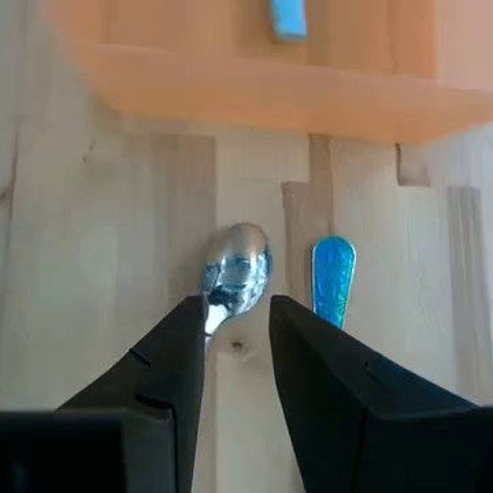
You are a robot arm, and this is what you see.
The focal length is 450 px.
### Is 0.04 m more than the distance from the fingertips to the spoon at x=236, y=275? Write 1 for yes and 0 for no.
0

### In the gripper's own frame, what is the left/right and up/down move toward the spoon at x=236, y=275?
right: 0.003 m, then down: 0.025 m

